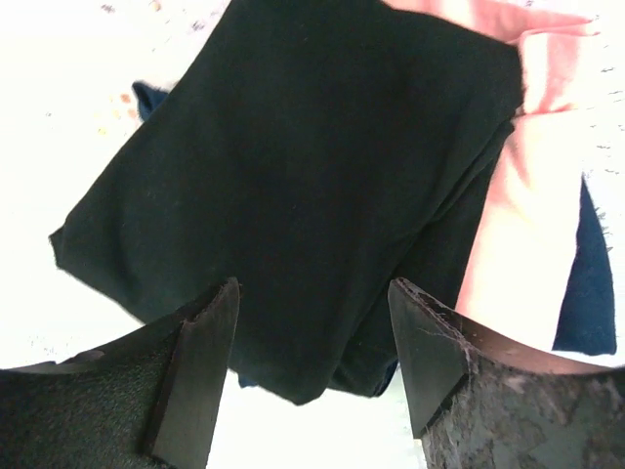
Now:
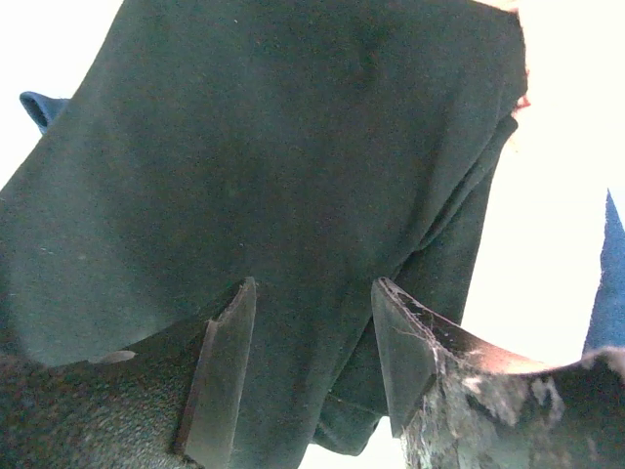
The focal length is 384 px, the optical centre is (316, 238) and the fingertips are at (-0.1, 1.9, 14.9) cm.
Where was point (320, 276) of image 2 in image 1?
[354, 237]
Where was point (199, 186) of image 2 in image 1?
[265, 158]
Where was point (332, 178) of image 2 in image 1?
[369, 160]
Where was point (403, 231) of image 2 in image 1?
[422, 202]
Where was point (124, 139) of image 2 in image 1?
[215, 117]
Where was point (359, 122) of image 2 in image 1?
[392, 117]
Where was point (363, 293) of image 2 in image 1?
[388, 255]
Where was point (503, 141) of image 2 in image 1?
[502, 140]
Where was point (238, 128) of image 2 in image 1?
[300, 118]
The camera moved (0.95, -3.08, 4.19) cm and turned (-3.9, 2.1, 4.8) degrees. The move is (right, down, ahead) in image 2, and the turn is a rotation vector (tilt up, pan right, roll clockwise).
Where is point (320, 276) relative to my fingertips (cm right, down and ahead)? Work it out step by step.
Same point in image 1: (354, 237)
Lens distortion: small
Corrected for the turn = (354, 237) rotated by (3.9, -2.1, -4.8) degrees = (339, 208)
Disparity in y = 208 - 276 = -68 px
Pixels from centre = 208 - 238 = -30 px
Depth = (focal length * move down - pixels from centre * move ahead) / disparity = (384 * (-3.08) - (-30) * 4.19) / (-68) = (-1182.72 - (-125.7)) / (-68) = -1057.02 / (-68) = 15.5 cm
Right of the camera = (x - centre x) * depth / focal length = (320 - 316) * 15.5 / 384 = 0.2 cm
Down from the camera = (y - centre y) * depth / focal length = (276 - 238) * 15.5 / 384 = 1.5 cm
From the fingertips = (right, down, depth) - fingertips = (0.2, 1.5, 15.5) - (-0.1, 1.9, 14.9) = (0.3, -0.4, 0.6) cm
Between the fingers? maybe
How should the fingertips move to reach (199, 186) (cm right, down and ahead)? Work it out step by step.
Same point in image 1: (265, 158)
Lens distortion: small
Corrected for the turn = (265, 158) rotated by (3.9, -2.1, -4.8) degrees = (242, 135)
Disparity in y = 135 - 186 = -51 px
Pixels from centre = 135 - 238 = -103 px
Depth = (focal length * move down - pixels from centre * move ahead) / disparity = (384 * (-3.08) - (-103) * 4.19) / (-51) = (-1182.72 - (-431.57)) / (-51) = -751.15 / (-51) = 14.7 cm
Right of the camera = (x - centre x) * depth / focal length = (199 - 316) * 14.7 / 384 = -4.5 cm
Down from the camera = (y - centre y) * depth / focal length = (186 - 238) * 14.7 / 384 = -2.0 cm
From the fingertips = (right, down, depth) - fingertips = (-4.5, -2.0, 14.7) - (-0.1, 1.9, 14.9) = (-4.4, -3.9, -0.2) cm
Between the fingers? no
